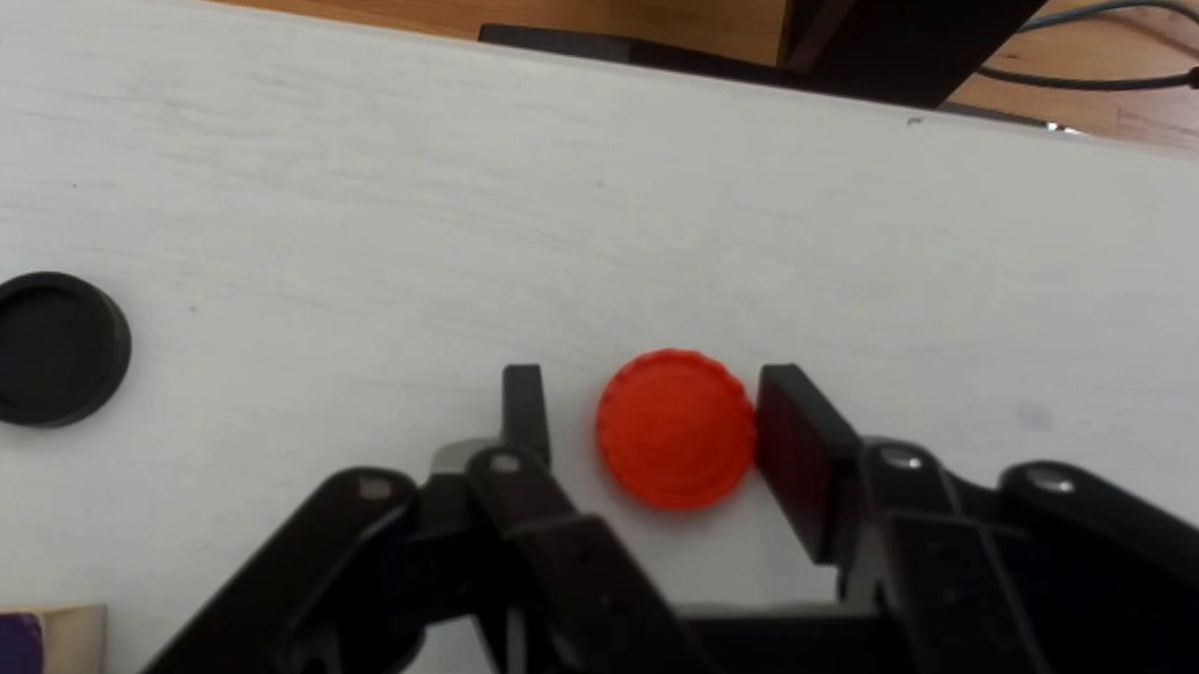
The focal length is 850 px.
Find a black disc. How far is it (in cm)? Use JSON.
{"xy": [42, 343], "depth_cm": 17.2}
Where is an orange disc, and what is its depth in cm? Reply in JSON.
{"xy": [675, 412], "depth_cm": 17.0}
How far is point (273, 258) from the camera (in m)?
0.182
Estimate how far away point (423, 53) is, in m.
0.194
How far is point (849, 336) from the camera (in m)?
0.179
